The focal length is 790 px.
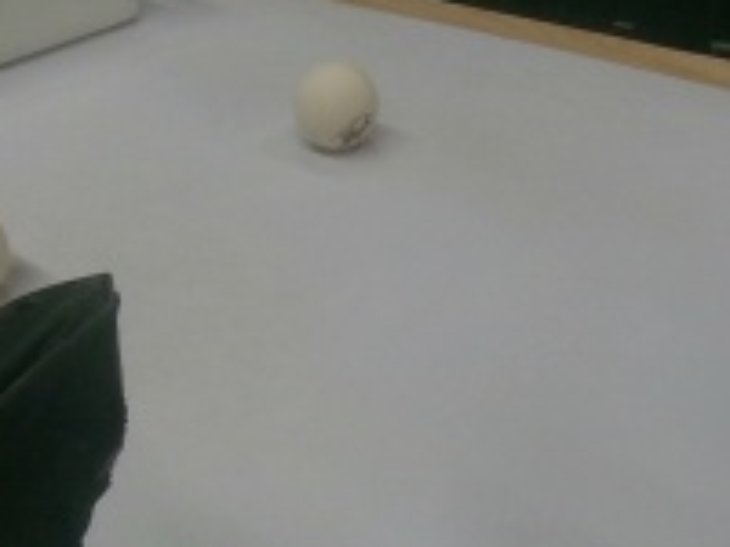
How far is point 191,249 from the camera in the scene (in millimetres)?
311

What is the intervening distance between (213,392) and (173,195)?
0.13m

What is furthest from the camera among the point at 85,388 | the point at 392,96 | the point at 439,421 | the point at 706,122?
the point at 392,96

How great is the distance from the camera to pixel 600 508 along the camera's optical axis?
209 mm

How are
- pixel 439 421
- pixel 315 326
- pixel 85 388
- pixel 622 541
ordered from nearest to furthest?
pixel 85 388 → pixel 622 541 → pixel 439 421 → pixel 315 326

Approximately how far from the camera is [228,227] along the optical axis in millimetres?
323

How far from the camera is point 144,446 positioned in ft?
0.75

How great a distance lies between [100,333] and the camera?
86mm

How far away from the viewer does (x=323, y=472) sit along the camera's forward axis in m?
0.22

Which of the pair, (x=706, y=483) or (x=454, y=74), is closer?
(x=706, y=483)

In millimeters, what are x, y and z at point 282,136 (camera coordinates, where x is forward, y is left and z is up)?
(389, 40, 67)

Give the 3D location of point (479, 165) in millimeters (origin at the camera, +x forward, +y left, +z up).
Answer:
(360, -52, 49)

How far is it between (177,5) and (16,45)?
0.412 feet

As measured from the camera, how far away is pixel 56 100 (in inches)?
16.91

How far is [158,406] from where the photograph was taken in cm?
24.3

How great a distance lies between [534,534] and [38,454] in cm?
15.7

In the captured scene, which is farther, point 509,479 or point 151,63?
point 151,63

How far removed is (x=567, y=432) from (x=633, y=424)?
0.02m

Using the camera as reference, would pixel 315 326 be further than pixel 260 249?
No

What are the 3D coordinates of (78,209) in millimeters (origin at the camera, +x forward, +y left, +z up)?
(336, 122, 27)

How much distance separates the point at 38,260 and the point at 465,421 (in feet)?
0.59

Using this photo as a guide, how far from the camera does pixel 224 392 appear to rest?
24.7cm

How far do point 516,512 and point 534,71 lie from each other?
30.3cm
